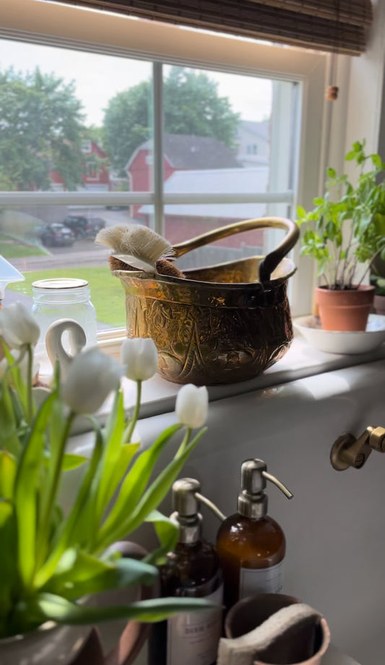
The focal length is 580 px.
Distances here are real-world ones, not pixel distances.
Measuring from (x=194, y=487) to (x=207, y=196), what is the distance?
62 centimetres

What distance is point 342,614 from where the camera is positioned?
863 millimetres

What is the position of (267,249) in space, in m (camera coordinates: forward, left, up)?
(1.15, -0.15, 0.16)

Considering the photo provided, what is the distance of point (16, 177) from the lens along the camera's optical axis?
2.64 ft

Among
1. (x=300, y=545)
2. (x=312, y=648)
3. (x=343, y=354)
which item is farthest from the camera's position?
(x=343, y=354)

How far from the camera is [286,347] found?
79 cm

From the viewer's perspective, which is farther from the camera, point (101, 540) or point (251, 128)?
point (251, 128)

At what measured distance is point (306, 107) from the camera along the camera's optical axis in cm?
109

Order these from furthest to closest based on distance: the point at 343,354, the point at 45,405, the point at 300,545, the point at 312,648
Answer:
the point at 343,354, the point at 300,545, the point at 312,648, the point at 45,405

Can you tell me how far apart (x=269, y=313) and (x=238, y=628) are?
1.21ft

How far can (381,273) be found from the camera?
1.15 meters

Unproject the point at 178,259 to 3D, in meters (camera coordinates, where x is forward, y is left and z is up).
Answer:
(1.01, 0.02, 0.13)

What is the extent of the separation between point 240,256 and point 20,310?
2.33 feet

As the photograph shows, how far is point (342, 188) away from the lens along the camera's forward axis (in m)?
1.16

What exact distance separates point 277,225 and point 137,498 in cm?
53

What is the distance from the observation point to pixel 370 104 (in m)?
1.09

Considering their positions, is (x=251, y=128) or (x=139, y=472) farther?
(x=251, y=128)

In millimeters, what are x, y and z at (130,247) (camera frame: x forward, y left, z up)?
(671, 72, 98)

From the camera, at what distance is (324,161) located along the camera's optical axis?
3.76 feet

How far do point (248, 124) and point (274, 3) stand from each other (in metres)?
0.21

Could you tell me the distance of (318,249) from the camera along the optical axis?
3.23 feet

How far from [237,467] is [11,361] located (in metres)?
0.33
